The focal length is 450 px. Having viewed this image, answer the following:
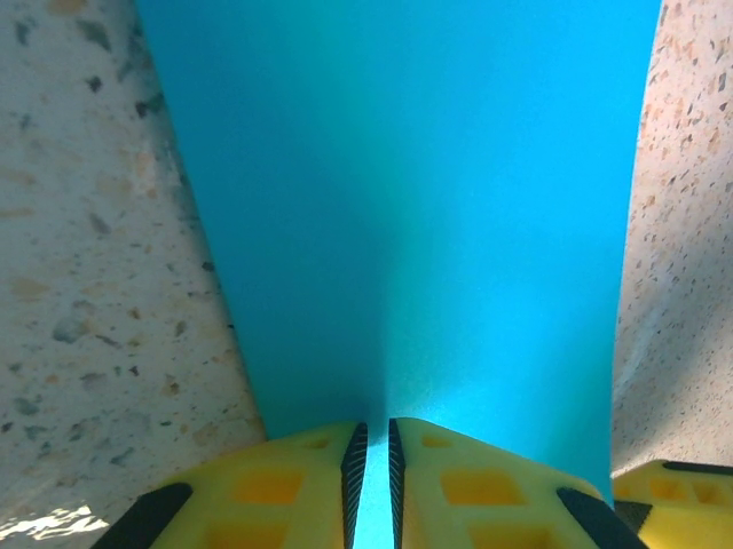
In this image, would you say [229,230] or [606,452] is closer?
[229,230]

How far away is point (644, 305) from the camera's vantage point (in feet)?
0.453

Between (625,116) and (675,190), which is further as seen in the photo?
(675,190)

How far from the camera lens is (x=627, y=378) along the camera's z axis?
15.4 cm

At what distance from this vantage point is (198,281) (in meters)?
0.062

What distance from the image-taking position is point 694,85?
0.104m

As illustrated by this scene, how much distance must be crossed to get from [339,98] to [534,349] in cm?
7.9

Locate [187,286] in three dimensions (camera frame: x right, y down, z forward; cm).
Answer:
(-2.5, 0.2, 6.1)

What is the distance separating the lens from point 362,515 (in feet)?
0.334

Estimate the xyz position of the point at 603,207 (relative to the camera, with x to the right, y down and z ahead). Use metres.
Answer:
(0.055, -0.015, 0.103)

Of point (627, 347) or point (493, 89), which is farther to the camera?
point (627, 347)

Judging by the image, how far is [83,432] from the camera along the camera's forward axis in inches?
2.44

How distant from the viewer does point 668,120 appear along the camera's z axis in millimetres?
105

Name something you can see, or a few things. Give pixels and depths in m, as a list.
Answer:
- paper (401,206): 0.075 m

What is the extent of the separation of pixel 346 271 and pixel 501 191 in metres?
0.034

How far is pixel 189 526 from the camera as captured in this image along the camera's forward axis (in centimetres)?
5.5

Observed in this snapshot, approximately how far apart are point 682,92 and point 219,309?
113mm

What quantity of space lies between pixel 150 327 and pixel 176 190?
2.0 centimetres
